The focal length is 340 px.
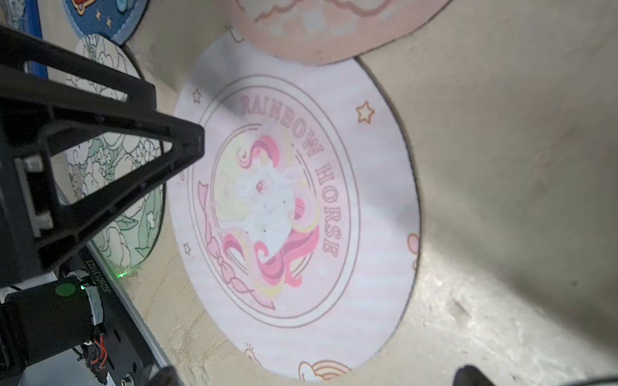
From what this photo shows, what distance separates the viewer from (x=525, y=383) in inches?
4.69

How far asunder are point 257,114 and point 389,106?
0.250 feet

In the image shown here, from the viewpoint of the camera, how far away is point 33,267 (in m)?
0.127

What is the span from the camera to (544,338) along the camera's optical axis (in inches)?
4.48

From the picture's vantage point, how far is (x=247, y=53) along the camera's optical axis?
183 millimetres

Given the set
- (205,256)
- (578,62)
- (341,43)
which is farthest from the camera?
(205,256)

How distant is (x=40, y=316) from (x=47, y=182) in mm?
249

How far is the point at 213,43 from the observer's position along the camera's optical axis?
0.198m

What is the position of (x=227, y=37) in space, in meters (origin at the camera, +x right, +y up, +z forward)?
(-0.045, 0.080, 0.191)

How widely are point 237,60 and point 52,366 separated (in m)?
0.539

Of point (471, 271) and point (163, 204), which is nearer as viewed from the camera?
point (471, 271)

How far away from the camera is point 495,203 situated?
11.8cm

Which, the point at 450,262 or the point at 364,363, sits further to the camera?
the point at 364,363

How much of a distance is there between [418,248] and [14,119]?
15.0 cm

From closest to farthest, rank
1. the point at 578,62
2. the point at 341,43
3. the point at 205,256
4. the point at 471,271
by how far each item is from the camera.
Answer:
the point at 578,62
the point at 471,271
the point at 341,43
the point at 205,256

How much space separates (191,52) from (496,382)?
22.2 cm

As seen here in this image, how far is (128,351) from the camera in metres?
0.306

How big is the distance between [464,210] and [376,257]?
0.139 ft

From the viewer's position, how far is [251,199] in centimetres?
19.5

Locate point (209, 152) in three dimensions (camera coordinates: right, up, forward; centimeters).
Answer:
(-6.2, 2.3, 21.3)

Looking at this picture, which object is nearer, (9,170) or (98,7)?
(9,170)

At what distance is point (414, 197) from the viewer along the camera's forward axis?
13.5cm

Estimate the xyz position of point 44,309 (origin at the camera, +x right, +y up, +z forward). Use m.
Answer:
(-0.234, -0.096, 0.304)
